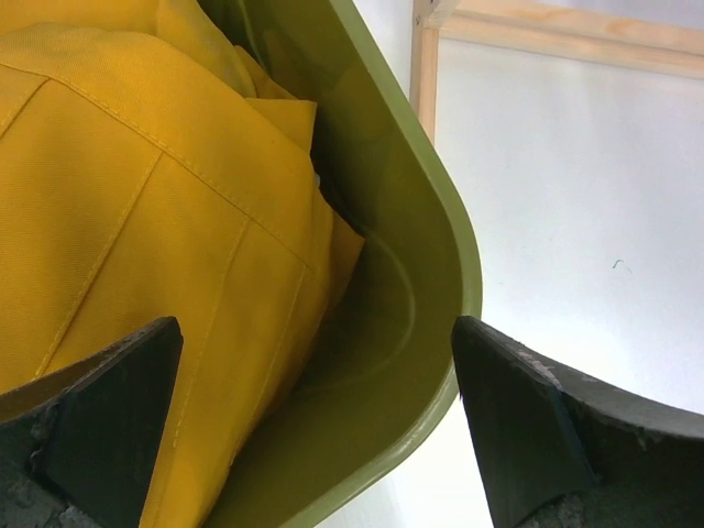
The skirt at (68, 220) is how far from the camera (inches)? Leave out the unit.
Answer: 5.6
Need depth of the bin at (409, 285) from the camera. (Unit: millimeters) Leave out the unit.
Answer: 223
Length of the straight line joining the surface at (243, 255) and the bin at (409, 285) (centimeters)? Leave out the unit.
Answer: 8.0
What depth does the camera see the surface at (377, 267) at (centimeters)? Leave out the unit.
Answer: 25.5
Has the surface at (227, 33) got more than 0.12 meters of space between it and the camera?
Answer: yes
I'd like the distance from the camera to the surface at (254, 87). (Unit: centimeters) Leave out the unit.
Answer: 25.3
